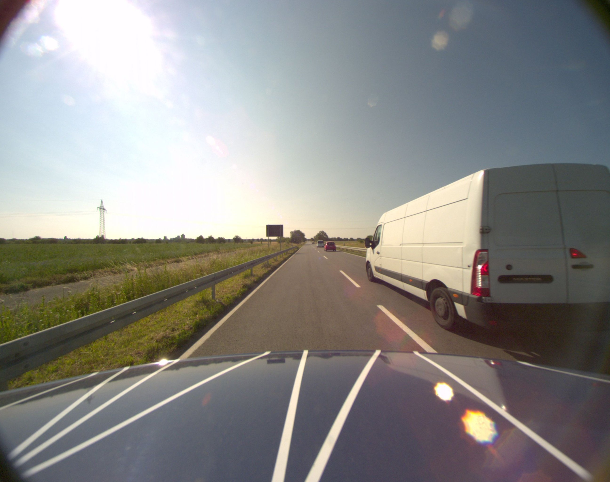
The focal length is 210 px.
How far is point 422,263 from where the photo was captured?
13.3 ft

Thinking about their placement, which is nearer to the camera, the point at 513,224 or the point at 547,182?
the point at 547,182

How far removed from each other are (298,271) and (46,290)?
9.89 meters

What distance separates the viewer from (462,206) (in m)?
3.12

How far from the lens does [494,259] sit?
8.14 ft

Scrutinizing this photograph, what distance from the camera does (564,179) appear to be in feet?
6.18

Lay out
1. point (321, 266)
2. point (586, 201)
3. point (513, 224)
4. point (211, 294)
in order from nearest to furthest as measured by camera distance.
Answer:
point (586, 201), point (513, 224), point (211, 294), point (321, 266)

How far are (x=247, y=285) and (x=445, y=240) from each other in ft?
22.5

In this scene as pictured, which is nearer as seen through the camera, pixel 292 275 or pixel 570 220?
pixel 570 220

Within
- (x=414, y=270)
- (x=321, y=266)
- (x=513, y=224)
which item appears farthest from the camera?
(x=321, y=266)

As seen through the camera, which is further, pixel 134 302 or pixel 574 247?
pixel 134 302

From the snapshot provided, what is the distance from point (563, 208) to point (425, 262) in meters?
2.17

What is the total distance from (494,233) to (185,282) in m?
8.89

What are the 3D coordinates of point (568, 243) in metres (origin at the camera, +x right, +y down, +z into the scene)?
(2.20, 0.00, 1.80)

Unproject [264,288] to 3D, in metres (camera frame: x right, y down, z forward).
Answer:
(-1.52, 1.64, 7.73)

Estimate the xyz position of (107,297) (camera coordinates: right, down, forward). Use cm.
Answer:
(-514, 140, 554)

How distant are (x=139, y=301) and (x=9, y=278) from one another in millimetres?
6520

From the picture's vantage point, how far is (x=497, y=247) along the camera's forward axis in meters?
2.46

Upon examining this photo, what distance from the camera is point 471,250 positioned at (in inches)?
112

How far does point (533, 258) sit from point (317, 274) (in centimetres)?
905

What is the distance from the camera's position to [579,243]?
67.7 inches

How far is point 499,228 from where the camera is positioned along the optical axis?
8.07ft

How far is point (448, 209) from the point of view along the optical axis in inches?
135
